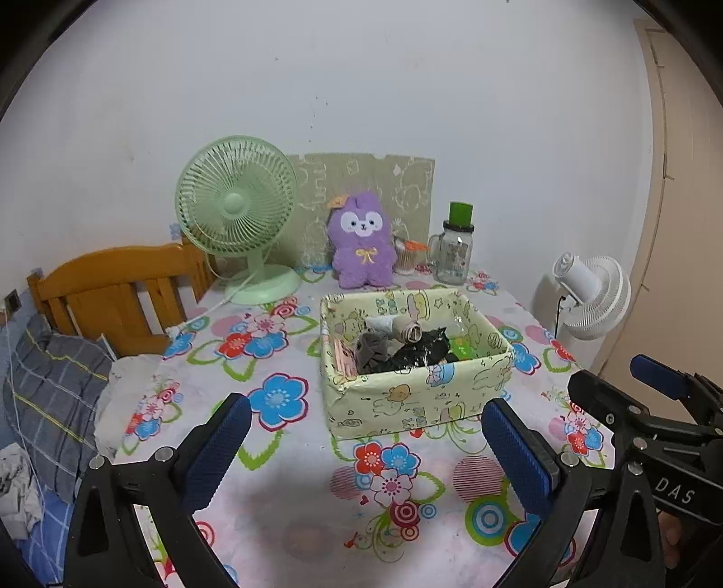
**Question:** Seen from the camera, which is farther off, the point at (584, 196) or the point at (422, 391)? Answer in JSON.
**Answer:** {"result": "point at (584, 196)"}

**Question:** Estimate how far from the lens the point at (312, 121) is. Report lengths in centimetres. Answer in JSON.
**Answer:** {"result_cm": 51.1}

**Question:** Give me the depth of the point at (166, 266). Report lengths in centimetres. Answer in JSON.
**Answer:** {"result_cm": 58.7}

